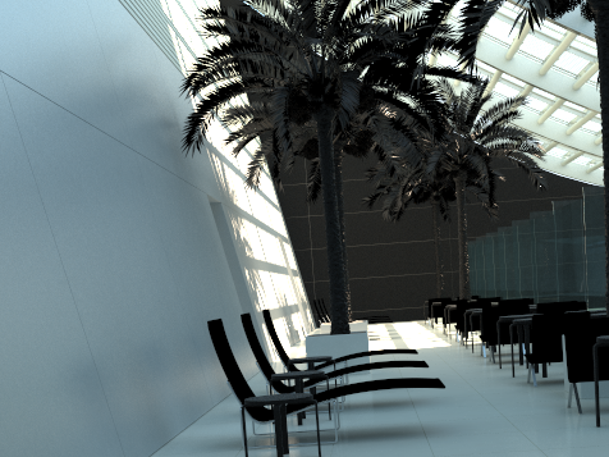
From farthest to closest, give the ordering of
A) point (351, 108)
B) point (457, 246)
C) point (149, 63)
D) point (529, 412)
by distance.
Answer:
point (457, 246) > point (149, 63) > point (351, 108) > point (529, 412)

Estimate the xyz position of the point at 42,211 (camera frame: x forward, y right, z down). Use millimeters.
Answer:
(8903, -2036, -112)

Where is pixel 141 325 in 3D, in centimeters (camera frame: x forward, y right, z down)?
(1114, -162, 97)

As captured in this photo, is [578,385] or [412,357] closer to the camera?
[578,385]

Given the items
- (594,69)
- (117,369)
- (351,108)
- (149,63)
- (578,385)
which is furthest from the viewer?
(594,69)

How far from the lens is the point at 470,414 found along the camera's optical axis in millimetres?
11127

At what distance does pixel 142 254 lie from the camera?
12.4 metres

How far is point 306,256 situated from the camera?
141ft

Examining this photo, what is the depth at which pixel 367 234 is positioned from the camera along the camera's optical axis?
4287 centimetres

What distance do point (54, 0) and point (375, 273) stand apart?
103 ft

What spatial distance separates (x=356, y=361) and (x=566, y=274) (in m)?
4.90

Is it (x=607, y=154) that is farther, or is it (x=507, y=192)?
(x=507, y=192)

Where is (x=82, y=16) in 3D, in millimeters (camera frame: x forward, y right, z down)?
(13537, -2543, -2377)

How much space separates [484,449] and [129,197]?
18.7 feet

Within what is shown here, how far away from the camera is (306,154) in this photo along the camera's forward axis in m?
24.0

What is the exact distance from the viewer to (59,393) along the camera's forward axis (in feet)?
25.3

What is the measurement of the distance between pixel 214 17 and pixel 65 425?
39.6 feet

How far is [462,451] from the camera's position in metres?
8.67

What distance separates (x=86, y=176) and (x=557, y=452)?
206 inches

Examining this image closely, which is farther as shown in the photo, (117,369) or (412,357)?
(412,357)

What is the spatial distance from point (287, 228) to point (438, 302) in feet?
34.7

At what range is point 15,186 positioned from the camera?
27.6 feet

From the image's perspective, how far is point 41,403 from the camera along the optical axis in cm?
725
